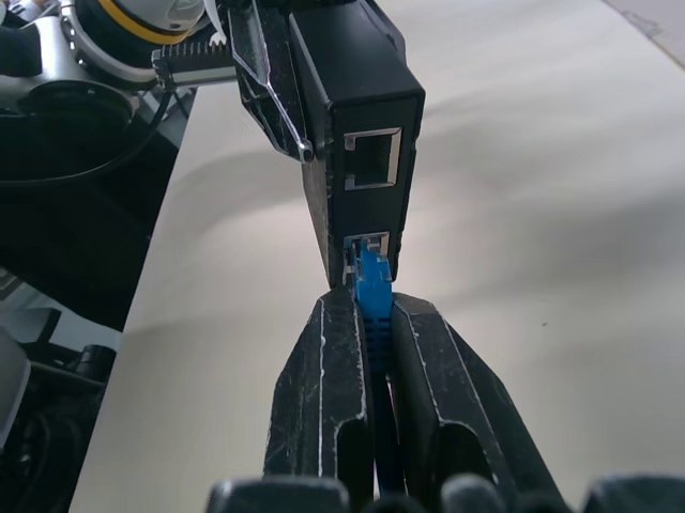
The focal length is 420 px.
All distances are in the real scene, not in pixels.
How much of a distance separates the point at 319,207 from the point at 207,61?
0.073m

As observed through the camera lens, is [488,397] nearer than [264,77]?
Yes

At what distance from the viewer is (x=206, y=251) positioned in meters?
0.306

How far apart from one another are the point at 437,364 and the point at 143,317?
269 mm

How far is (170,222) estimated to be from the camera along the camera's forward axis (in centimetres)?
34.4

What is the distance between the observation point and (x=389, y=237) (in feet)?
0.344

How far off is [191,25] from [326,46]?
0.190 meters

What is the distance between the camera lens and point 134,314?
0.293m

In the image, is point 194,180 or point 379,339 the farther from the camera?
point 194,180

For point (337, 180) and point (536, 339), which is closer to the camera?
point (337, 180)

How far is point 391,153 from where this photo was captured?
0.295ft

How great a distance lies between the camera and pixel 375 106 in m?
0.082

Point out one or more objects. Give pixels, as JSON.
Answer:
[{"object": "blue Ethernet cable", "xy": [373, 291]}]

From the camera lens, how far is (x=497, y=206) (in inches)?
9.41

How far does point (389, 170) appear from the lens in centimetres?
9.2

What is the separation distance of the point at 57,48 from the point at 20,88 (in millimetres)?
32

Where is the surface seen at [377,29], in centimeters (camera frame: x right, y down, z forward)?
(0.9, -5.2, 9.7)

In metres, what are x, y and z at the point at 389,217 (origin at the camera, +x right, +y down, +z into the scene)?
(0.012, -0.009, 0.101)
